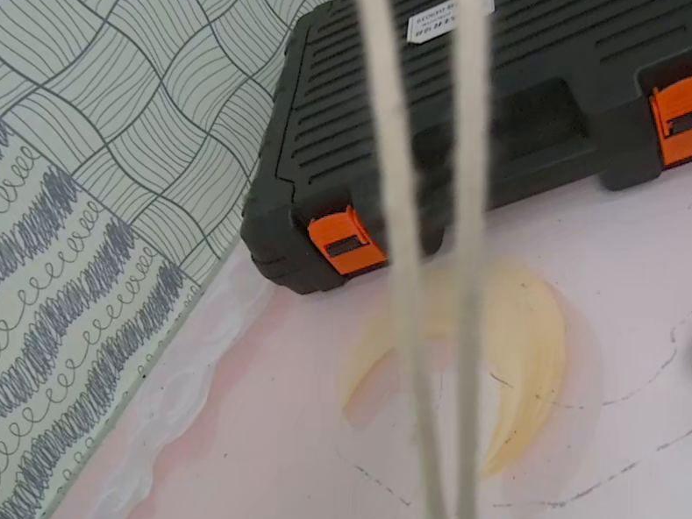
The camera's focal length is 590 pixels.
How far off is the black ribbed hard case @ column 588, row 31 from whoever took this picture?
Answer: 33.9 cm.
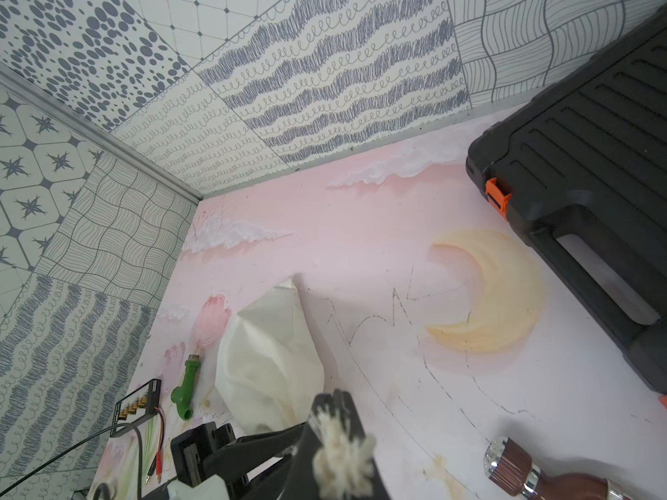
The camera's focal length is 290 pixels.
How far off is the green fitting @ column 187, row 385 from whoever took this picture?
Answer: 55.5 cm.
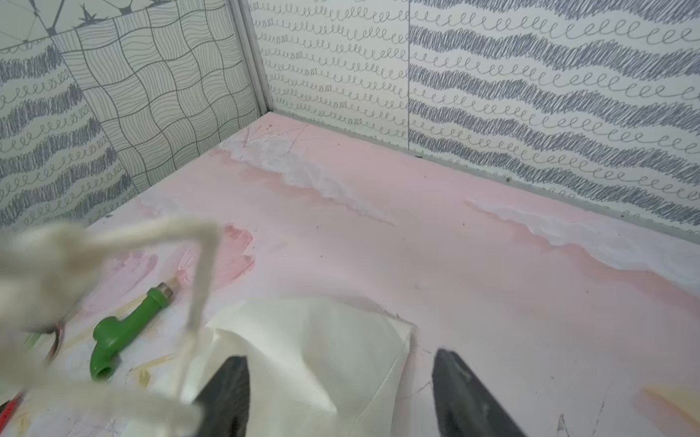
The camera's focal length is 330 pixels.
How far off is the green plastic fitting @ column 125, row 329 from whoever took this picture?
Answer: 38.2 cm.
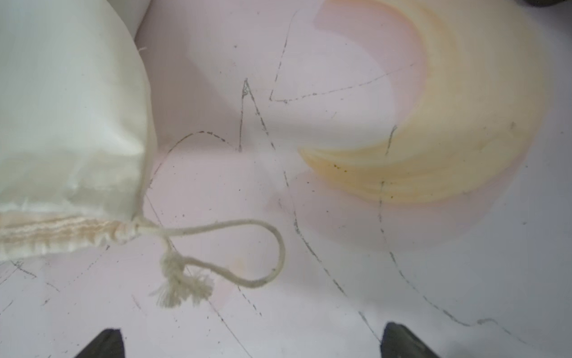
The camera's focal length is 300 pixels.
How far off is the spot at pixel column 72, row 346 from whoever took this picture?
Answer: 19.6 cm.
